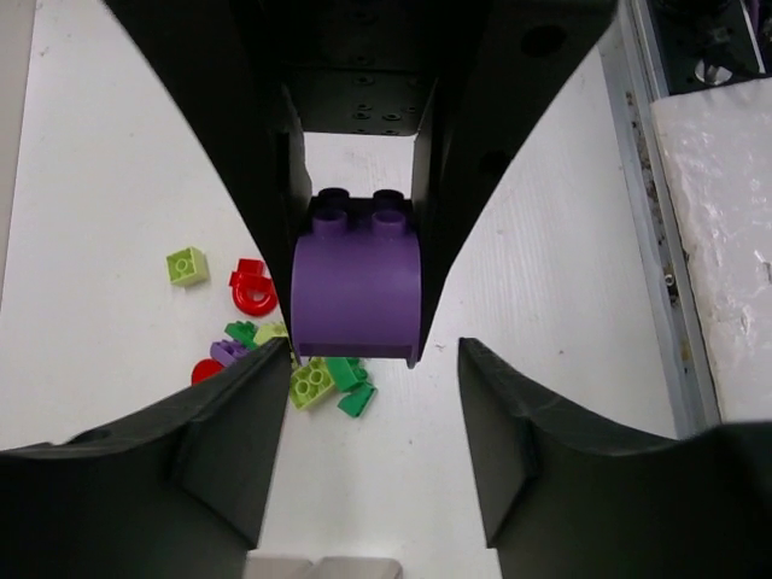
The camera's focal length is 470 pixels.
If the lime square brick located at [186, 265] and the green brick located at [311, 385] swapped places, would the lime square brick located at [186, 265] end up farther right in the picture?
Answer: yes
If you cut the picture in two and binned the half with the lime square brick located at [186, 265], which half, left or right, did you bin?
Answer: left
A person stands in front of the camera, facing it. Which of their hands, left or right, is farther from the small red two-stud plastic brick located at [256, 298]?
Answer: left
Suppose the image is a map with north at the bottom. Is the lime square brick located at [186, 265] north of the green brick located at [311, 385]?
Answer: no
